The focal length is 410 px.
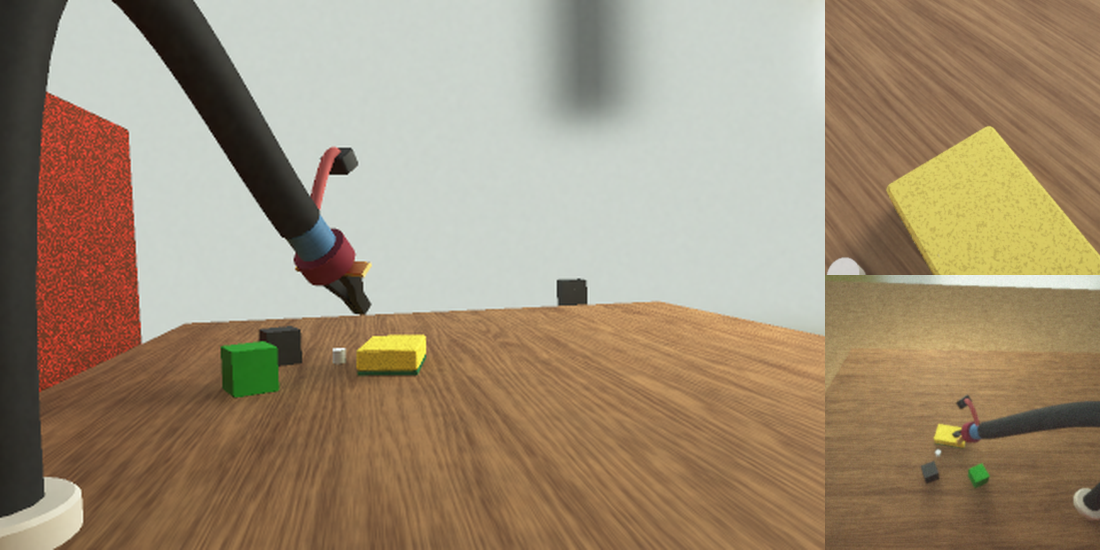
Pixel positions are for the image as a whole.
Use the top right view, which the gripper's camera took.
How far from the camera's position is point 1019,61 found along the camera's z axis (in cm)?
30.9

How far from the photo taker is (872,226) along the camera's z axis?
25.0 cm

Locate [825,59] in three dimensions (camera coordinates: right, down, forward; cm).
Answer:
(-11.0, -6.3, 31.4)

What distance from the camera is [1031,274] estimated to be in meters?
0.207

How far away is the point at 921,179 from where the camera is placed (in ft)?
0.756

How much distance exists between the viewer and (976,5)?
339mm

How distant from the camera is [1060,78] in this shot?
301 mm

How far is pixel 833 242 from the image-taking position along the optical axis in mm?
246

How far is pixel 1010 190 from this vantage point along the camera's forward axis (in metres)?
0.227

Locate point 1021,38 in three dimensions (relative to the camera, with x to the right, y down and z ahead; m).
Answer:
(0.046, -0.078, 0.320)

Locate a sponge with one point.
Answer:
[1008, 241]
